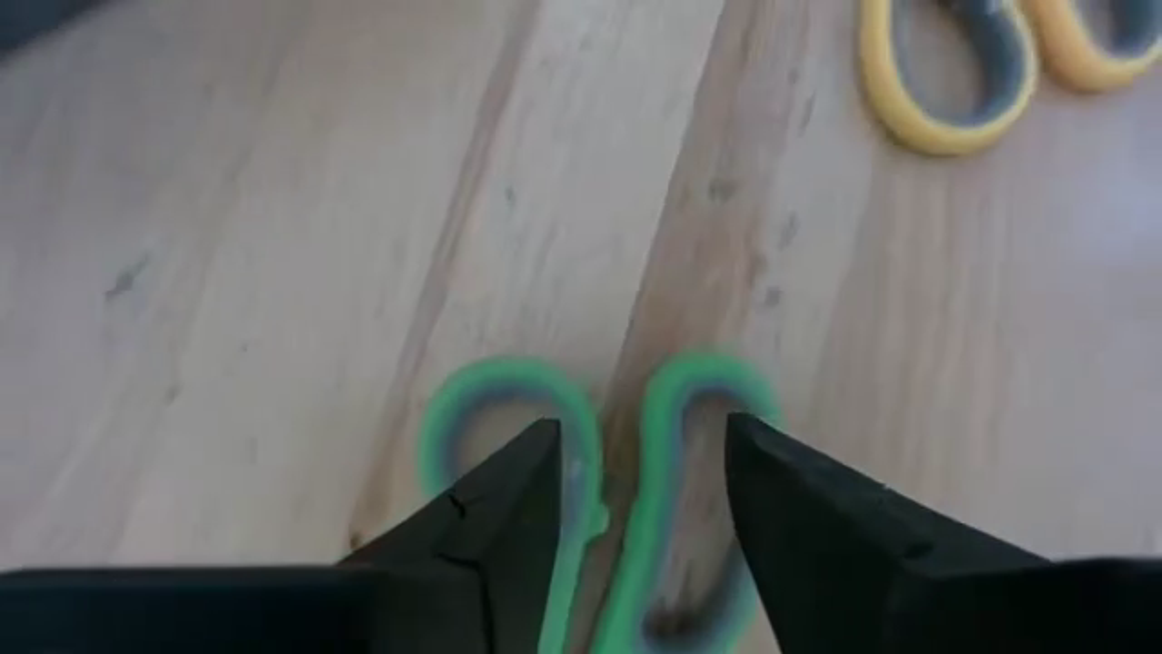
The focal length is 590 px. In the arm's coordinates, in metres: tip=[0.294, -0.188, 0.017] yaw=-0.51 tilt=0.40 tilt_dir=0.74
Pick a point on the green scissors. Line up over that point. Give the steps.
Green scissors: at (505, 378)
Where the gripper would land: (615, 422)
Error right in the picture ≈ -0.025 m
Error up in the picture ≈ 0.010 m
Picture right, in the arm's axes = (cos(yaw), sin(yaw)) = (cos(-0.51), sin(-0.51)) = (0.873, -0.488)
Picture up, in the arm's axes = (-sin(yaw), cos(yaw)) = (0.488, 0.873)
Move = error right × picture right + error up × picture up = -0.025 × (0.873, -0.488) + 0.010 × (0.488, 0.873) = (-0.017, 0.021) m
New position = tip + move = (0.294, -0.188) + (-0.017, 0.021) = (0.277, -0.167) m
Distance to move = √((-0.017)² + 0.021²) = 0.027 m
Lined up before the move (within 0.02 m)? 0.027 ≥ 0.02, so no
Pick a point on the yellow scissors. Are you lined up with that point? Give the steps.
Yellow scissors: at (1095, 66)
Where the gripper would land: (615, 422)
Error right in the picture ≈ 0.117 m
Error up in the picture ≈ 0.084 m
Picture right, in the arm's axes = (cos(yaw), sin(yaw)) = (cos(-0.51), sin(-0.51)) = (0.873, -0.488)
Picture up, in the arm's axes = (-sin(yaw), cos(yaw)) = (0.488, 0.873)
Move = error right × picture right + error up × picture up = 0.117 × (0.873, -0.488) + 0.084 × (0.488, 0.873) = (0.143, 0.016) m
New position = tip + move = (0.294, -0.188) + (0.143, 0.016) = (0.437, -0.172) m
Distance to move = √(0.143² + 0.016²) = 0.144 m
Lined up (within 0.02 m)? 0.144 ≥ 0.02, so no
